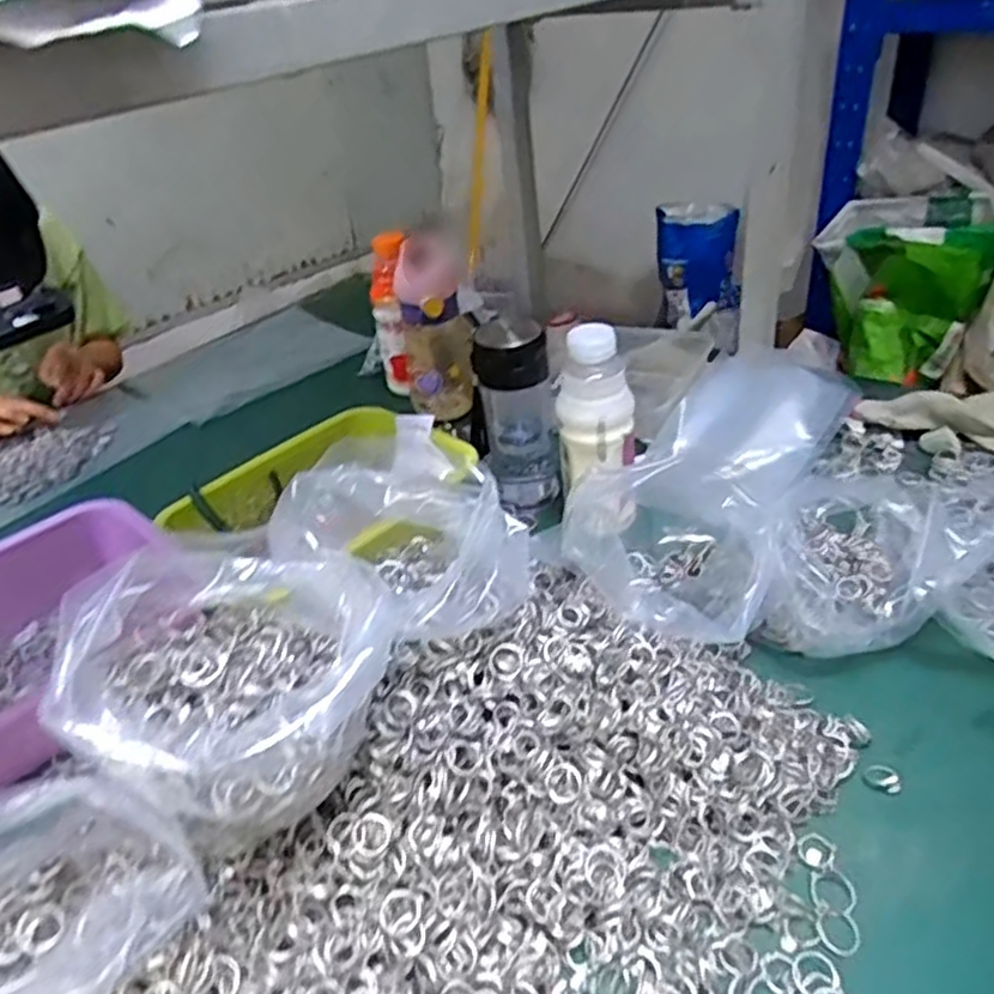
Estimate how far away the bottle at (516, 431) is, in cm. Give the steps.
Edge pixels: (505, 314), (530, 524)
Physical size ≈ 20.7 cm
Size in pixels = √((530 − 505)² + (524 − 314)²) = 211 px
Focal length ≈ 790 px
Depth = focal length × physical size / size in pixels = 790 × 20.7 / 211 = 77.5 cm
